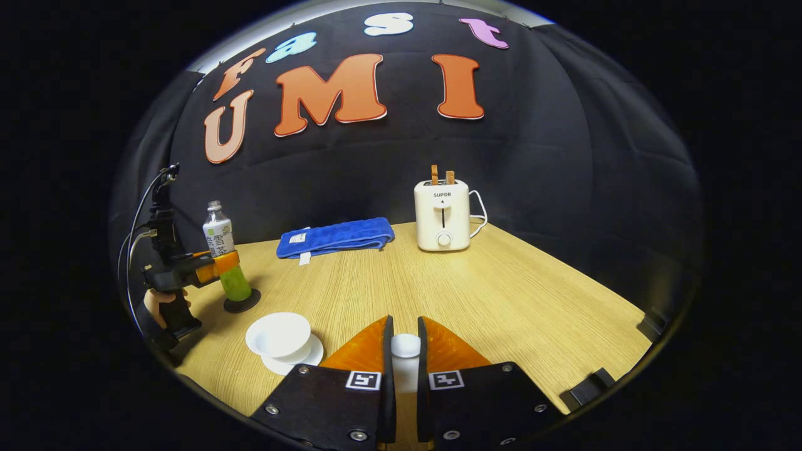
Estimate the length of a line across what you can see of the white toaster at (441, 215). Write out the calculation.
True size ≈ 12.6 cm
Endpoints: (415, 215), (469, 215)
Apparent size = 469 - 415 = 54 px
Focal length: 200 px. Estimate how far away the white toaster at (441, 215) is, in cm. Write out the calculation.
Distance = focal length * true size / apparent size = 200 * 12.6 / 54 = 46.7 cm
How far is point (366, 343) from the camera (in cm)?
10.3
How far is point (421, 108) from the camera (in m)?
0.548
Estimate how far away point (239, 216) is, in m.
0.630
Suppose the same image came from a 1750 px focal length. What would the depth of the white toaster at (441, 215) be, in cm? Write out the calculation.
Distance = focal length * true size / apparent size = 1750 * 12.6 / 54 = 408.3 cm
